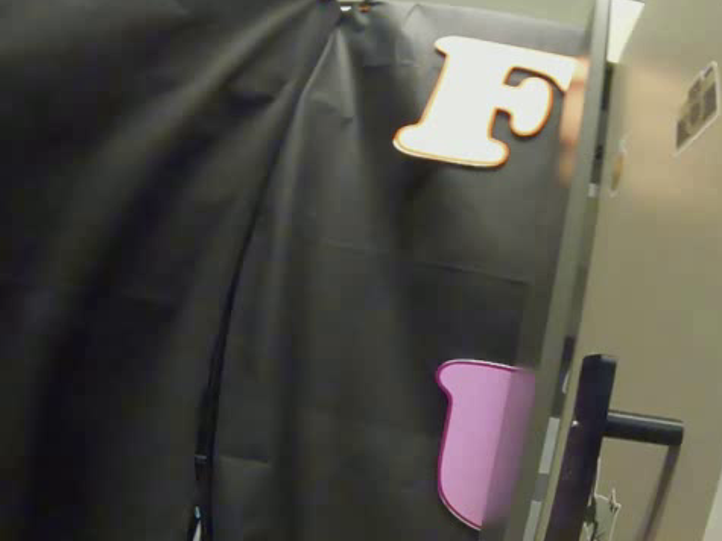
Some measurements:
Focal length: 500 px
How much distance separates the camera from the surface at (665, 126)?
Answer:
19.2 cm.
How much distance separates the camera from the surface at (342, 43)?
Answer:
75.6 cm.
How much distance separates the camera from the surface at (166, 219)?
Answer:
50.3 cm.
How much distance separates the camera from the surface at (248, 98)?
Answer:
57.9 cm.
